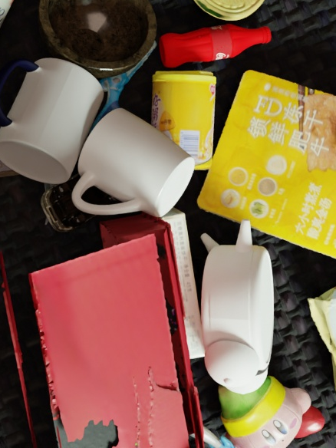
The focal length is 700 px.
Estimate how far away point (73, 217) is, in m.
0.713
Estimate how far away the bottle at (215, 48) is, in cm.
75.7
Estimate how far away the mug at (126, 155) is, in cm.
68.0
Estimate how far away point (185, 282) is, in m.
0.733
